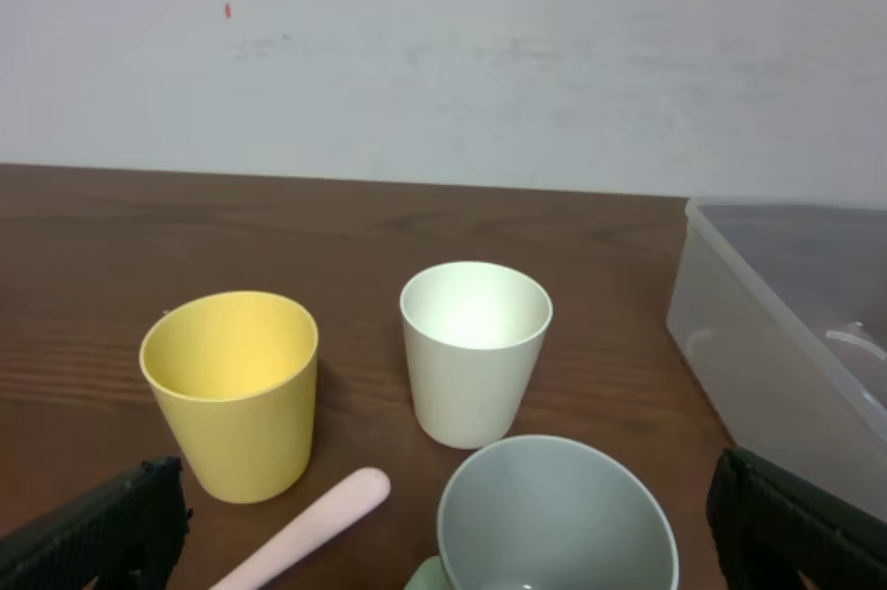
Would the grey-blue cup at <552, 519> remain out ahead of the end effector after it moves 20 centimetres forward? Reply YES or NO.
NO

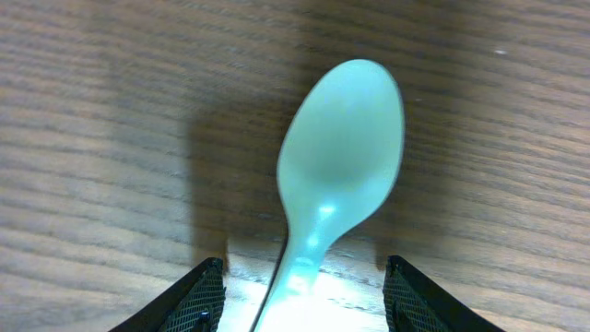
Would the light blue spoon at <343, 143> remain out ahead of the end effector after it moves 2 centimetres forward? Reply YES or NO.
NO

